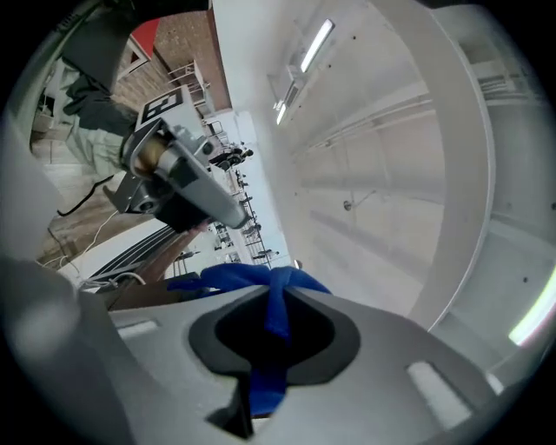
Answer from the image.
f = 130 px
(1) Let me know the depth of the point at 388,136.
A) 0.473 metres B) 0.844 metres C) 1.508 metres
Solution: C) 1.508 metres
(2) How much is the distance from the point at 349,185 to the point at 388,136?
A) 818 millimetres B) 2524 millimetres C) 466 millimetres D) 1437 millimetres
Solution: D) 1437 millimetres
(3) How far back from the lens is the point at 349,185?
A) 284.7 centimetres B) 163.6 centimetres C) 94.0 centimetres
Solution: A) 284.7 centimetres
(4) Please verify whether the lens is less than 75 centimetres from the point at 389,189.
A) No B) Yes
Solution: A) No
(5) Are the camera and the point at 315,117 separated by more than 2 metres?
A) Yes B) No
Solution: A) Yes
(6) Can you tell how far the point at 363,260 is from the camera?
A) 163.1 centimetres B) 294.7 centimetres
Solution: B) 294.7 centimetres
